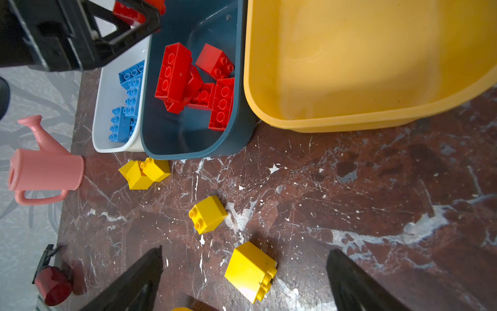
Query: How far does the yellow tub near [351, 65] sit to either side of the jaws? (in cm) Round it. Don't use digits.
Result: right eleven centimetres
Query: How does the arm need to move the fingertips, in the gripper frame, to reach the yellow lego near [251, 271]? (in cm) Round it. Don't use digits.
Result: right one centimetre, then down nine centimetres, then forward five centimetres
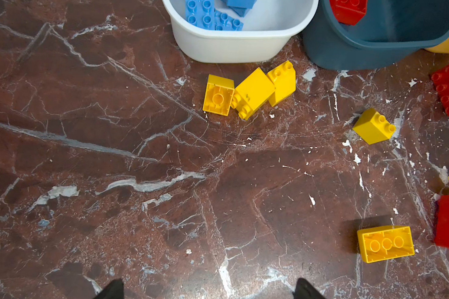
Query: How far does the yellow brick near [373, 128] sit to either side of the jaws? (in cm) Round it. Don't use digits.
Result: right twenty centimetres
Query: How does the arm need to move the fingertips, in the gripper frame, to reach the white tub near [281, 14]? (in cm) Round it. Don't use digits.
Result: right nine centimetres, then up fourteen centimetres, then forward twenty-six centimetres
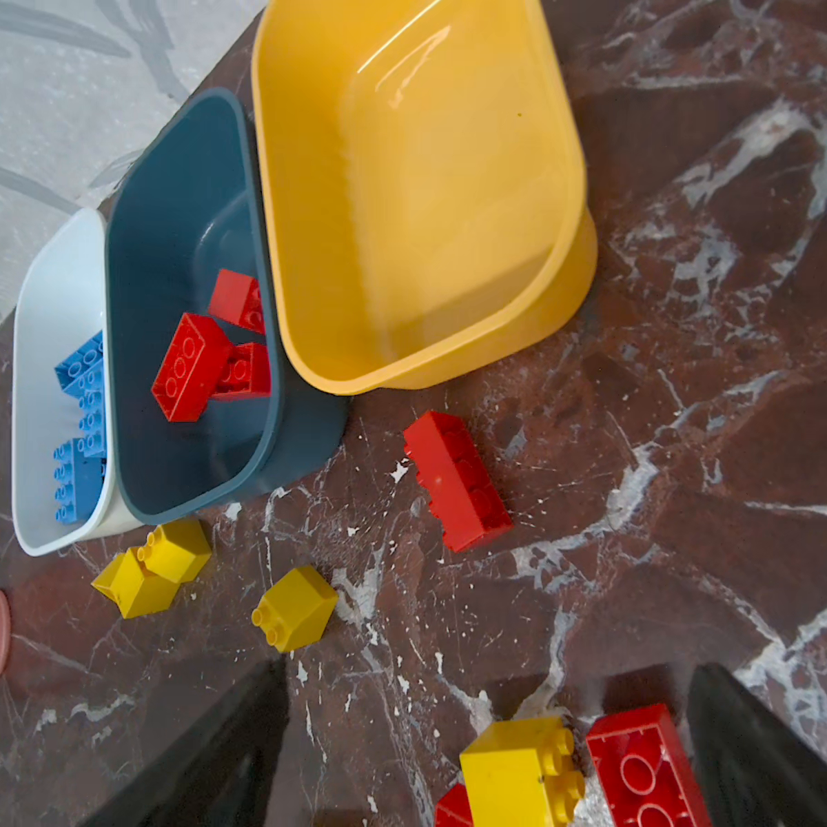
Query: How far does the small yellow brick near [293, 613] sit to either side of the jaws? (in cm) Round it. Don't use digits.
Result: left eleven centimetres
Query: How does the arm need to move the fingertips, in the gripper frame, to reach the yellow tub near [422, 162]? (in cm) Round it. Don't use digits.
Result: left four centimetres, then up nine centimetres, then forward twenty-six centimetres
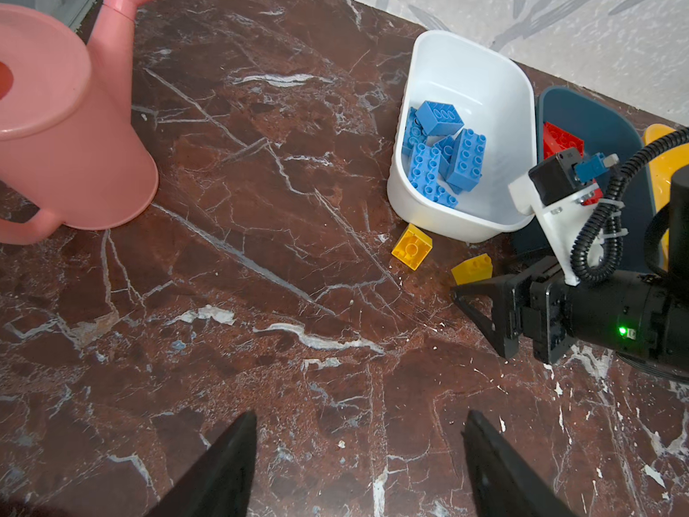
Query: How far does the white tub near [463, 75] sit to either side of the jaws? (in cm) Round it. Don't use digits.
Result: right fourteen centimetres
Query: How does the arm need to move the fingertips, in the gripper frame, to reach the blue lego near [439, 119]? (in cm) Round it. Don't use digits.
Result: right ten centimetres, then up seven centimetres, then forward thirty-three centimetres
